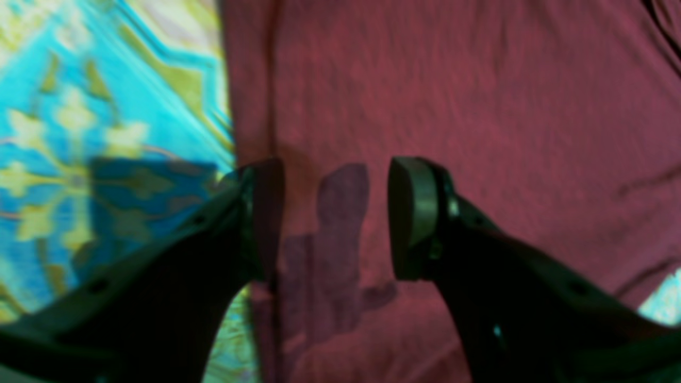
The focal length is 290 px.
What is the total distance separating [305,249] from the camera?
144 millimetres

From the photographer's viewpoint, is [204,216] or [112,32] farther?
[112,32]

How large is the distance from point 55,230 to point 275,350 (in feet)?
0.349

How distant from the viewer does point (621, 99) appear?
0.703 ft

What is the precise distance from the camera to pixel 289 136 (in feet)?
0.439

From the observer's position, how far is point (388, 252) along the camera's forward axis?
16.1 centimetres

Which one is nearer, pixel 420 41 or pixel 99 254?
pixel 99 254

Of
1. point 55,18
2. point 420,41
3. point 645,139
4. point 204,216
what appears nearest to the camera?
point 204,216

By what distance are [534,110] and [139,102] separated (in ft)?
0.709

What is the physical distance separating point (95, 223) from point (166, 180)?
1.21 inches

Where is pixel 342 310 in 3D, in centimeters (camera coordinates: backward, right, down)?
(-15.5, -0.2, 6.2)

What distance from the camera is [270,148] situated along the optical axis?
0.431 feet

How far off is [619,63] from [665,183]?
127 mm

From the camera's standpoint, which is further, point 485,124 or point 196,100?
point 485,124

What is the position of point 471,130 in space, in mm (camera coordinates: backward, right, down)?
(-170, 74, -38)

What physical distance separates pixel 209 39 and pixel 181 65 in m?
0.016

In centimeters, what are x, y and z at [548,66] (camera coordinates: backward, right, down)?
(-18.4, 13.0, -8.2)

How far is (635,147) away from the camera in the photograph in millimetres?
228

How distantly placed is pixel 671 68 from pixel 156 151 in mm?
373

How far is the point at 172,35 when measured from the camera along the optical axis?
0.368 ft

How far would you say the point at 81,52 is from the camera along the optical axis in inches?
4.09

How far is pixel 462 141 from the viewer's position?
16.9 cm

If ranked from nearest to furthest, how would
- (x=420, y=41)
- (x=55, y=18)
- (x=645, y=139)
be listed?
(x=55, y=18) → (x=420, y=41) → (x=645, y=139)
